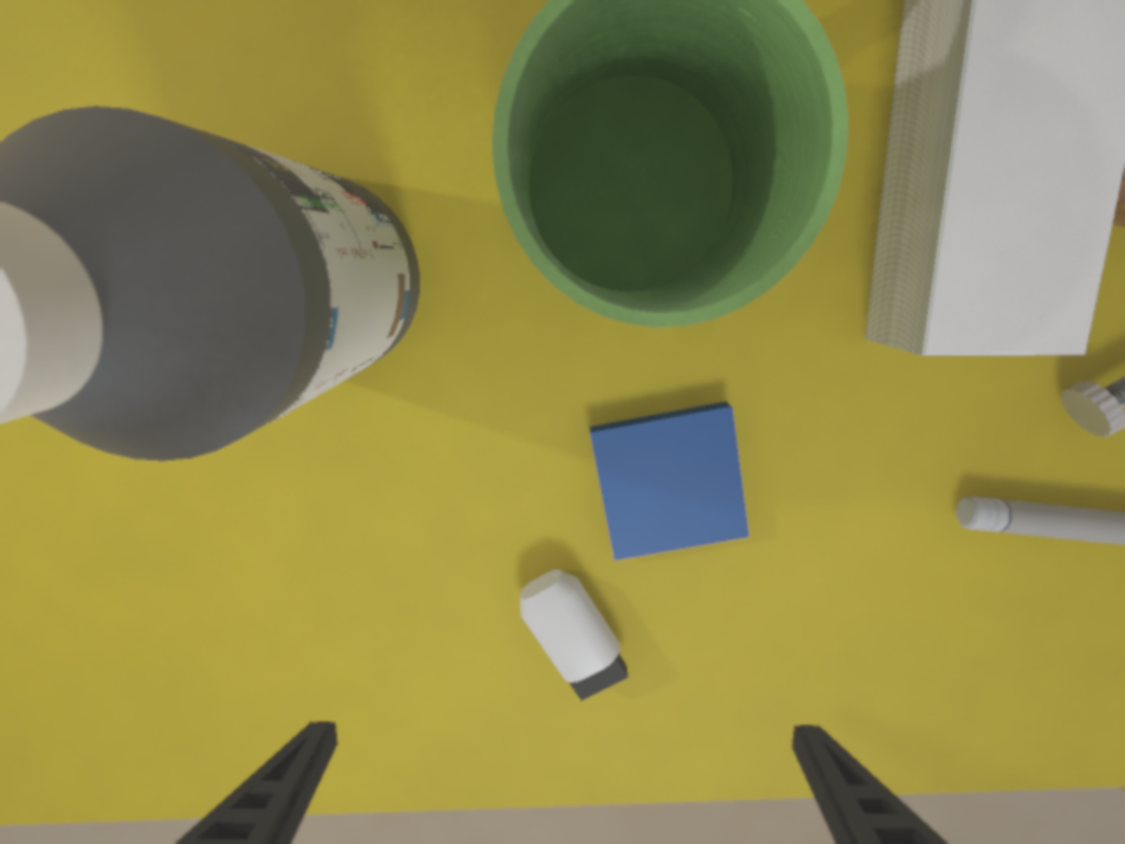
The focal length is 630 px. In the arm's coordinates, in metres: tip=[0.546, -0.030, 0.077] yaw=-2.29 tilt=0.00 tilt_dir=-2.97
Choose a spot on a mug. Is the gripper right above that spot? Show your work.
Mug: pixel (668, 150)
Where the gripper would land: (564, 539)
Gap right in the picture ≈ 0.031 m
Gap up in the picture ≈ 0.133 m
Picture right, in the arm's axes = (cos(yaw), sin(yaw)) = (cos(-2.29), sin(-2.29)) = (-0.659, -0.752)
Picture up, in the arm's axes = (-sin(yaw), cos(yaw)) = (0.752, -0.659)
Move = gap right × picture right + gap up × picture up = 0.031 × (-0.659, -0.752) + 0.133 × (0.752, -0.659) = (0.080, -0.111) m
Goal = tip + move = (0.546, -0.030) + (0.080, -0.111) = (0.626, -0.141) m
Distance to move = √(0.080² + (-0.111)²) = 0.137 m
Lined up (within 0.02 m)? 0.137 ≥ 0.02, so no
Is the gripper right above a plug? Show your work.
Plug: pixel (572, 633)
Where the gripper would land: (564, 539)
Gap right in the picture ≈ 0.002 m
Gap up in the picture ≈ -0.029 m
Picture right, in the arm's axes = (cos(yaw), sin(yaw)) = (cos(-2.29), sin(-2.29)) = (-0.659, -0.752)
Picture up, in the arm's axes = (-sin(yaw), cos(yaw)) = (0.752, -0.659)
Move = gap right × picture right + gap up × picture up = 0.002 × (-0.659, -0.752) + (-0.029) × (0.752, -0.659) = (-0.023, 0.018) m
Goal = tip + move = (0.546, -0.030) + (-0.023, 0.018) = (0.523, -0.012) m
Distance to move = √((-0.023)² + 0.018²) = 0.029 m
Lined up (within 0.02 m)? 0.029 ≥ 0.02, so no
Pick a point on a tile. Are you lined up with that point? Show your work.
Tile: pixel (670, 480)
Where the gripper would land: (564, 539)
Gap right in the picture ≈ 0.036 m
Gap up in the picture ≈ 0.027 m
Picture right, in the arm's axes = (cos(yaw), sin(yaw)) = (cos(-2.29), sin(-2.29)) = (-0.659, -0.752)
Picture up, in the arm's axes = (-sin(yaw), cos(yaw)) = (0.752, -0.659)
Move = gap right × picture right + gap up × picture up = 0.036 × (-0.659, -0.752) + 0.027 × (0.752, -0.659) = (-0.003, -0.045) m
Goal = tip + move = (0.546, -0.030) + (-0.003, -0.045) = (0.543, -0.075) m
Distance to move = √((-0.003)² + (-0.045)²) = 0.045 m
Lined up (within 0.02 m)? 0.045 ≥ 0.02, so no
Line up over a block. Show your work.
Block: pixel (999, 176)
Where the gripper would land: (564, 539)
Gap right in the picture ≈ 0.114 m
Gap up in the picture ≈ 0.122 m
Picture right, in the arm's axes = (cos(yaw), sin(yaw)) = (cos(-2.29), sin(-2.29)) = (-0.659, -0.752)
Picture up, in the arm's axes = (-sin(yaw), cos(yaw)) = (0.752, -0.659)
Move = gap right × picture right + gap up × picture up = 0.114 × (-0.659, -0.752) + 0.122 × (0.752, -0.659) = (0.017, -0.166) m
Goal = tip + move = (0.546, -0.030) + (0.017, -0.166) = (0.563, -0.196) m
Distance to move = √(0.017² + (-0.166)²) = 0.167 m
Lined up before moving (within 0.02 m)? 0.167 ≥ 0.02, so no
